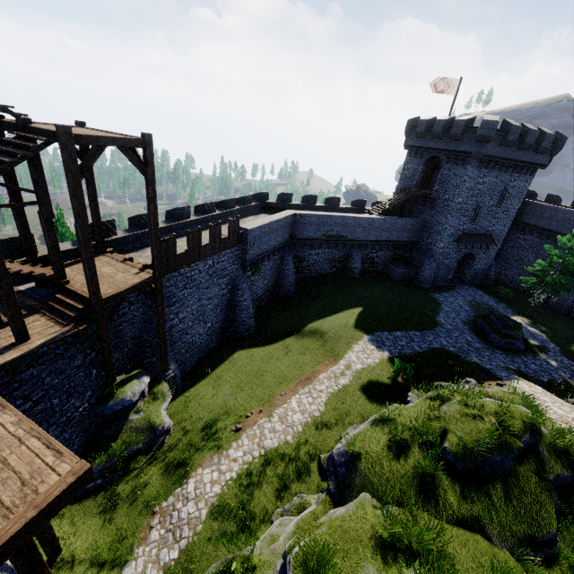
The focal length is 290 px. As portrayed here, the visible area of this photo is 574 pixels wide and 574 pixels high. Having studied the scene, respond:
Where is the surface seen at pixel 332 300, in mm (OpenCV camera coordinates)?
(4446, 1365, 28172)

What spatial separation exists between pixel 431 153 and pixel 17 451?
39.1 m

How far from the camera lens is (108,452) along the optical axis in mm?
12273

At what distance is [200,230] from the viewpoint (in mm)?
16953

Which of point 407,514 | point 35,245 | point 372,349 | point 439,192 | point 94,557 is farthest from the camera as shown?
point 439,192

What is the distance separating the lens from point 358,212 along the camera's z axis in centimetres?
3462

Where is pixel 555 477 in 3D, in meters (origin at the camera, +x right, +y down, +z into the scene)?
(8.17, 5.79, 8.73)

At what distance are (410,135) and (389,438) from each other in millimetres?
36165

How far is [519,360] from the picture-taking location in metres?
22.0

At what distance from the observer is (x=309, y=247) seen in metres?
30.7

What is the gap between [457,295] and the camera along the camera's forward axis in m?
32.2

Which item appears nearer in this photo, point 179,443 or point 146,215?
point 179,443

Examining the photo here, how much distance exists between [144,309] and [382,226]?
25.9m

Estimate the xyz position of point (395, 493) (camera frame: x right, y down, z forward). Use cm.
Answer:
(305, 579, 804)

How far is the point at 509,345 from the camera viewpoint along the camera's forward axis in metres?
23.3

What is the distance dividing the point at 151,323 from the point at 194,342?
4.81 m

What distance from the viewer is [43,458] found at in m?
6.54

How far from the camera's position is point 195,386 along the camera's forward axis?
1825 cm

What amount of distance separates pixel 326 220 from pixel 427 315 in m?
13.3

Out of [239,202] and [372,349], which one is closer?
[372,349]

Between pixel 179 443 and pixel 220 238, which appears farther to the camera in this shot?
pixel 220 238

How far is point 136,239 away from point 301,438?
575 inches

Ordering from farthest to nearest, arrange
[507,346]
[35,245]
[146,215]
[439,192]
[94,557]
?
[439,192] > [507,346] > [146,215] > [35,245] > [94,557]
